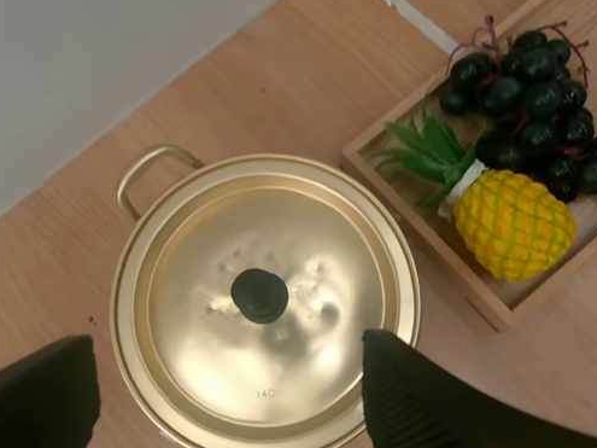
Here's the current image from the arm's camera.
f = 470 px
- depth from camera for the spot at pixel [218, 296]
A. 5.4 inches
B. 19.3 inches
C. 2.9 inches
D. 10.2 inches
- D
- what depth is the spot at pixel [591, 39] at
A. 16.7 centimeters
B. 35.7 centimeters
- B
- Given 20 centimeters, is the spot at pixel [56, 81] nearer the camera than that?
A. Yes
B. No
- B
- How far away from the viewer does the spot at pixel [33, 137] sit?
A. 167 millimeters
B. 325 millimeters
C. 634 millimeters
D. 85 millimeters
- B
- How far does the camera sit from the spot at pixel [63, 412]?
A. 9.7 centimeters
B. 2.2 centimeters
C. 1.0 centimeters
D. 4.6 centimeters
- A
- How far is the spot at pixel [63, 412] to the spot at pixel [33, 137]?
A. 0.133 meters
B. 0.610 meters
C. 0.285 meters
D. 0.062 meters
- C
